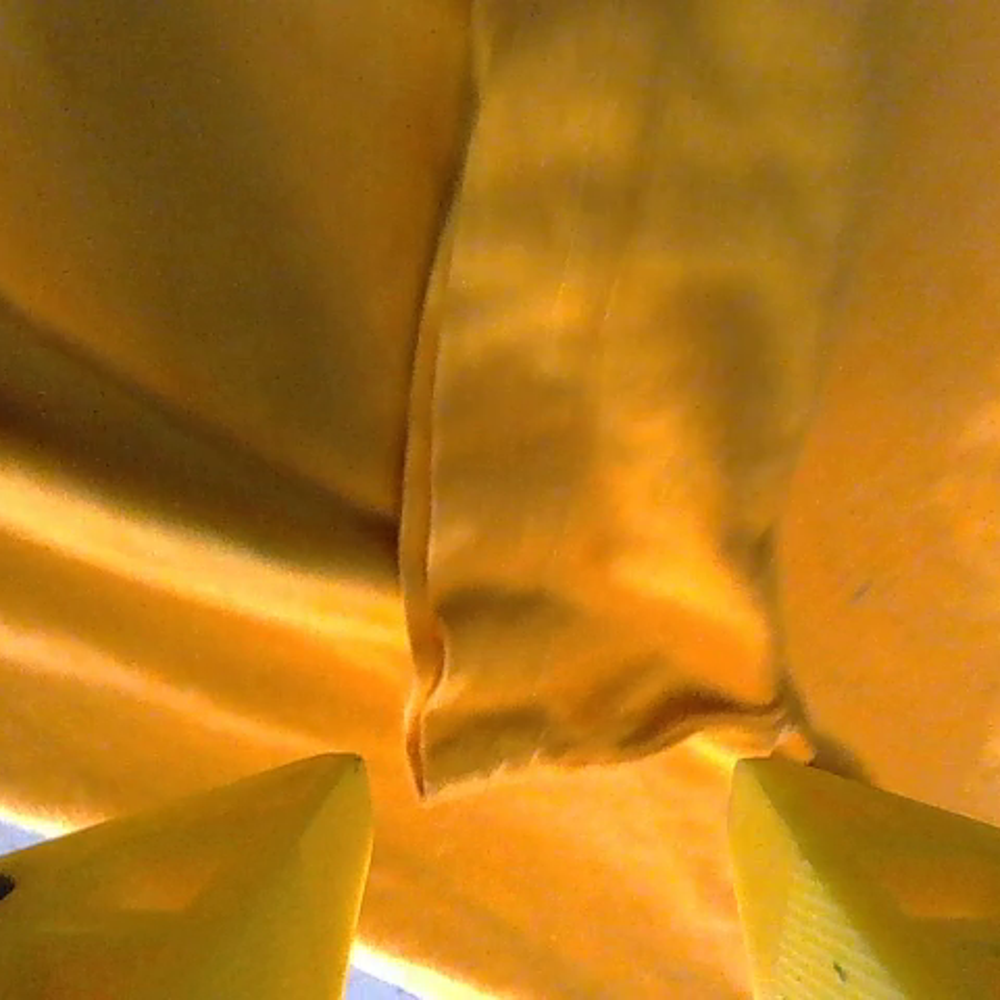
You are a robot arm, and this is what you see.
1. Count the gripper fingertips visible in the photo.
Two
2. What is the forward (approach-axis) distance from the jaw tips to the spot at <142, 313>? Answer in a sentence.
The axial distance from the jaws to the spot at <142, 313> is 0.021 m.
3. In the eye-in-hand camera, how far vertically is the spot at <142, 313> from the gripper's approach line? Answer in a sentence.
In the gripper's frame, the spot at <142, 313> sits relative to its pointing line, up or down, at 0.050 m up.
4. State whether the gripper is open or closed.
Open
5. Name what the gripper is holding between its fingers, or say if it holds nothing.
Nothing
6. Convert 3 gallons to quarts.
12 quarts
